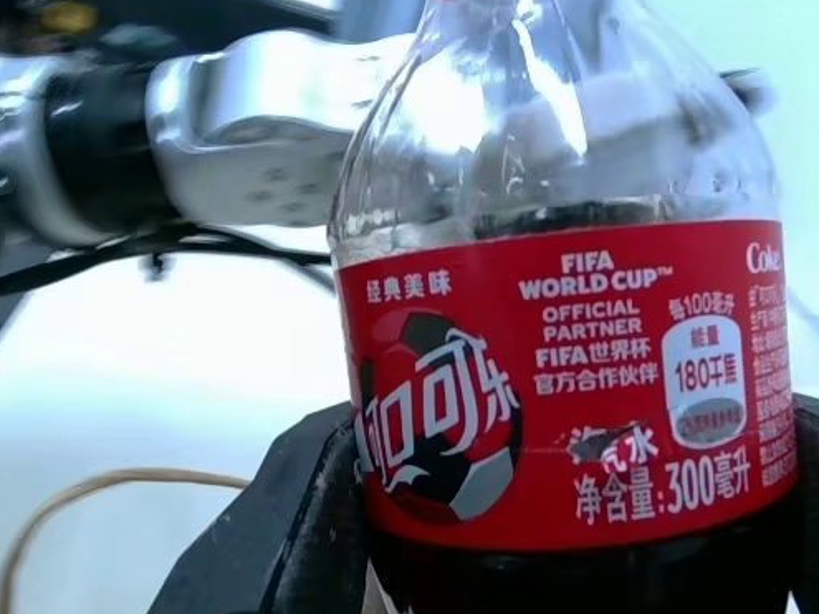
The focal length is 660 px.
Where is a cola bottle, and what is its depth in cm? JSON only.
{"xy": [558, 249], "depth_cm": 6.4}
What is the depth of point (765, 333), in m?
0.07
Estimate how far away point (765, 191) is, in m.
0.08
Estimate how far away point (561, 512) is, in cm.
6.5
